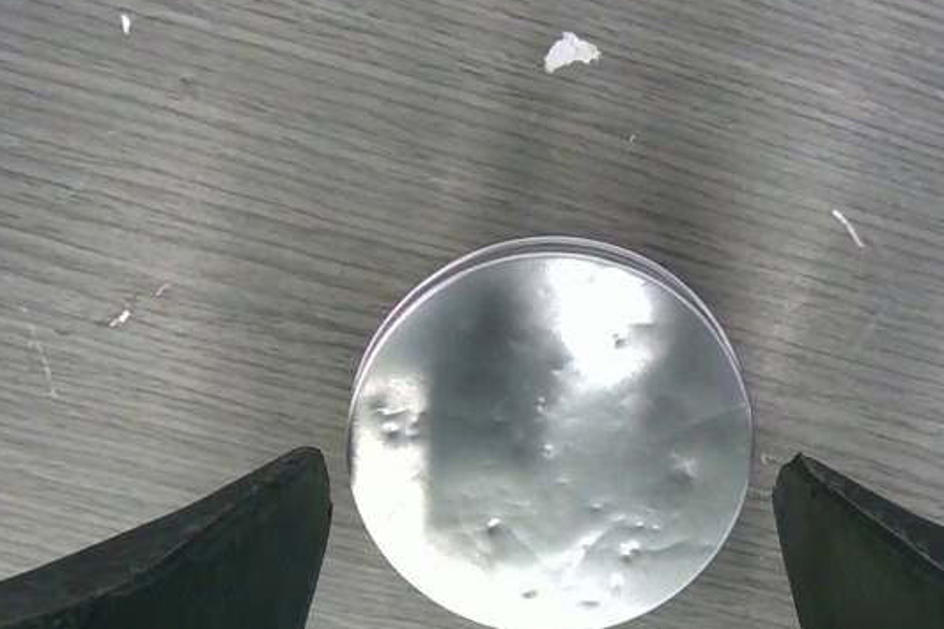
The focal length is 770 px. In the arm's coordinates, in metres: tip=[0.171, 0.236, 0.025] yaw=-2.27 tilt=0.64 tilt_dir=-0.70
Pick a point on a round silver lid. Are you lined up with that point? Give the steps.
Round silver lid: pixel (551, 438)
Spot straight below the gripper: (550, 474)
Error right in the image ~ 0.000 m
Error up in the image ~ 0.011 m
Image right, in the arm's axes = (cos(yaw), sin(yaw)) = (cos(-2.27), sin(-2.27)) = (-0.644, -0.765)
Image up, in the arm's axes = (-sin(yaw), cos(yaw)) = (0.765, -0.644)
Move = error right * image right + error up * image up = 0.000 * (-0.644, -0.765) + 0.011 * (0.765, -0.644) = (0.008, -0.007) m
New position = tip + move = (0.171, 0.236) + (0.008, -0.007) = (0.179, 0.229) m
Length of the move = sqrt(0.008**2 + (-0.007)**2) = 0.011 m
Lined up (within 0.02 m)? 0.011 < 0.02, so yes
